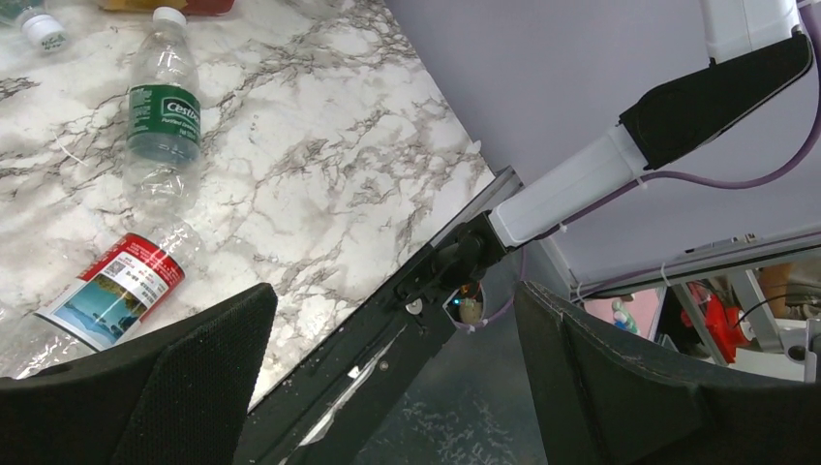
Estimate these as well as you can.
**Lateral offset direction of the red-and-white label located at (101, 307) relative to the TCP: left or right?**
left

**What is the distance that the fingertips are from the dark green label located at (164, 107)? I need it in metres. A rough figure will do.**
0.38 m

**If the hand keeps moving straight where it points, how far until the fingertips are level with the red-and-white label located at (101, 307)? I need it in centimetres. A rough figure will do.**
9 cm

